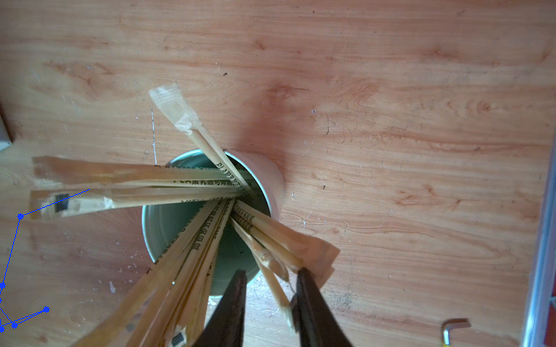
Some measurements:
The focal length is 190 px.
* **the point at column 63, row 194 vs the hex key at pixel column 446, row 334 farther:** the hex key at pixel column 446, row 334
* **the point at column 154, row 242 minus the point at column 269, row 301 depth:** -14.8 centimeters
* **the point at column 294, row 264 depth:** 9.8 centimeters
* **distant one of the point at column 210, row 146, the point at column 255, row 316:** the point at column 255, row 316
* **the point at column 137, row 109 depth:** 31.5 centimeters
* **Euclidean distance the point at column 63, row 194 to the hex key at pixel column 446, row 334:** 44.8 centimeters
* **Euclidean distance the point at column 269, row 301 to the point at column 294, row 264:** 25.4 centimeters
